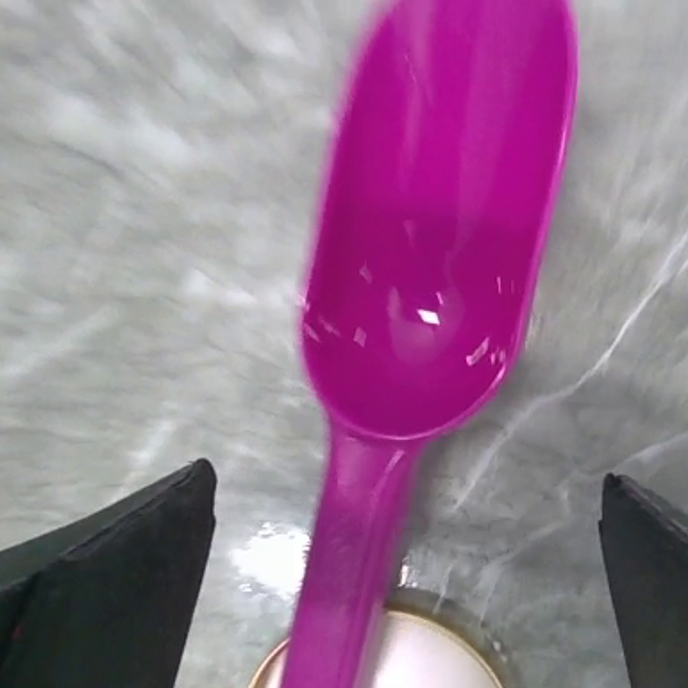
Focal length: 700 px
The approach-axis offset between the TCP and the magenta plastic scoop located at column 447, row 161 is 0.079 metres.
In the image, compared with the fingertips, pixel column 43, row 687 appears lower.
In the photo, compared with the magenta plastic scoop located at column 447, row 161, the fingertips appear lower.
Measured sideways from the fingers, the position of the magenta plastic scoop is 0.008 metres right.
